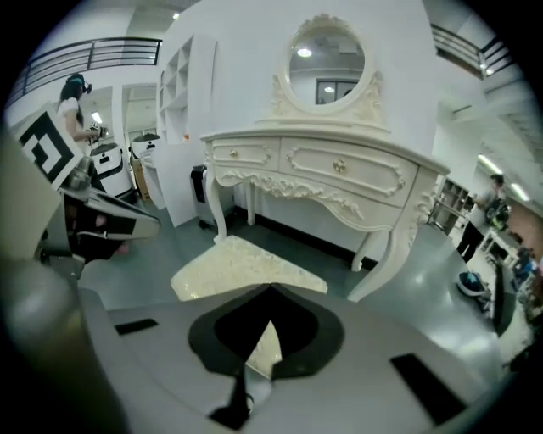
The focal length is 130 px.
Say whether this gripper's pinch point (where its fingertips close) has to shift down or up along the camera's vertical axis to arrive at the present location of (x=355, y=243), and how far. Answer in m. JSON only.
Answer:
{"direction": "down", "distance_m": 0.113}

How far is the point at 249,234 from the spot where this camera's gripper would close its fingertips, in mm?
998

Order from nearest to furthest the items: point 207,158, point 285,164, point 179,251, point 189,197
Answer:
point 285,164, point 207,158, point 179,251, point 189,197

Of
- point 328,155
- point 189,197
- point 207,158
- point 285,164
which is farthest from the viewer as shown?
point 189,197

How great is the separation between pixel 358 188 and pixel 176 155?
1262 mm

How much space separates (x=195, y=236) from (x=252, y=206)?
559mm

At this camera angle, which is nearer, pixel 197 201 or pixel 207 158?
pixel 207 158

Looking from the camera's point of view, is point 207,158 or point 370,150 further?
point 207,158

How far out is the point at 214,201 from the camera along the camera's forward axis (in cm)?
73.9

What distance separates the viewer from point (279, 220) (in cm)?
108.1

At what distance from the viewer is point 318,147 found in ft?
1.026

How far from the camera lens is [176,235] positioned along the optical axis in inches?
39.24

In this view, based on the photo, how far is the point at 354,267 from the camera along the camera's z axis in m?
0.756

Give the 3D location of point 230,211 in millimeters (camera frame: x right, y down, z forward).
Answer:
(-398, -70, 1145)

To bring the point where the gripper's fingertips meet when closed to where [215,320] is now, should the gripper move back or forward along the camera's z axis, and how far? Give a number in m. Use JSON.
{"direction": "back", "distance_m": 0.057}

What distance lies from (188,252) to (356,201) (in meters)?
1.077

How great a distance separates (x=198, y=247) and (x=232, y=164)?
2.413 feet

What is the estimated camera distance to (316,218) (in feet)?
2.850

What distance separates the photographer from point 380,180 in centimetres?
24.4

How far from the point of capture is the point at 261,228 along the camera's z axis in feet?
3.761

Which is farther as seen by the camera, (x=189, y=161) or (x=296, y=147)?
(x=189, y=161)

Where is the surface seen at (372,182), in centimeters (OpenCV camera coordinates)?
(23.8, -8.8, 25.7)

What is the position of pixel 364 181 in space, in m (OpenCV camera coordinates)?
(0.222, -0.091, 0.270)

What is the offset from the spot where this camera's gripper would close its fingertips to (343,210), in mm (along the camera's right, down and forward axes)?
(204, -77, 232)

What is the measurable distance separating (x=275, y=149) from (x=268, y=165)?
0.063 metres

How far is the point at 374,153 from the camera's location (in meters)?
0.231

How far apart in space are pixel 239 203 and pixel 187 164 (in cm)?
61.9
